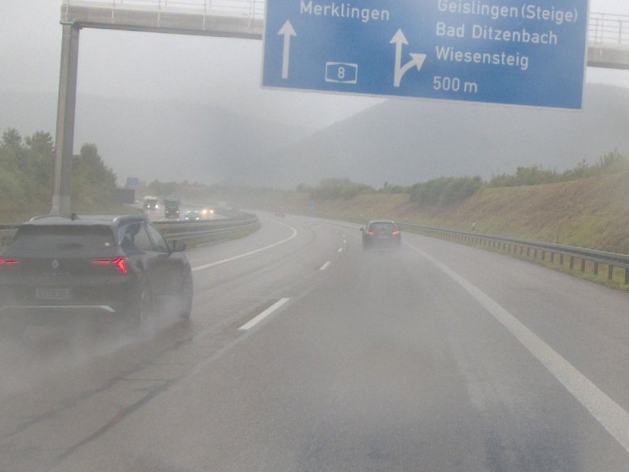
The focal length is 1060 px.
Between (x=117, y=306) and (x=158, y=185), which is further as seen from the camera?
(x=158, y=185)

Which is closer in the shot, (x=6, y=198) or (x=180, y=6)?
(x=6, y=198)

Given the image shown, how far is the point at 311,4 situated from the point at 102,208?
2505 cm

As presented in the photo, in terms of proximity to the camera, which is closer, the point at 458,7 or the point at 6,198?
the point at 6,198

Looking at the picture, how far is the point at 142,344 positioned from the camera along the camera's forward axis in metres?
11.9

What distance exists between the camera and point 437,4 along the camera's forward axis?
35676mm

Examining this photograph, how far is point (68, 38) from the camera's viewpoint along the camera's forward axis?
36.5 meters

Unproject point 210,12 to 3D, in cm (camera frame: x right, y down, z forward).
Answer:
(-342, -706, 3583)

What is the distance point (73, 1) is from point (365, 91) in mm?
10097

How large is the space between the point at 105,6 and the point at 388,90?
9.82 m

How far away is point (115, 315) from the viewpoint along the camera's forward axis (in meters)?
11.9

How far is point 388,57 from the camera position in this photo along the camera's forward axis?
35827 millimetres

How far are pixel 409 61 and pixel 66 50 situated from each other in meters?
11.4

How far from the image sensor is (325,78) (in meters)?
35.9

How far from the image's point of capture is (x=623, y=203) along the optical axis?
35.3 meters

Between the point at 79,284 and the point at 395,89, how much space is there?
82.4 feet

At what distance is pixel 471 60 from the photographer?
35.7 m

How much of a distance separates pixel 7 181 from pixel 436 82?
25.3m

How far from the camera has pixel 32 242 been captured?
39.2ft

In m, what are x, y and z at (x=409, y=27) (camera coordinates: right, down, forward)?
(3.19, -6.73, 35.76)

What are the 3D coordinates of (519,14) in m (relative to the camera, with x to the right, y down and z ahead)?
(6.96, -7.18, 35.54)
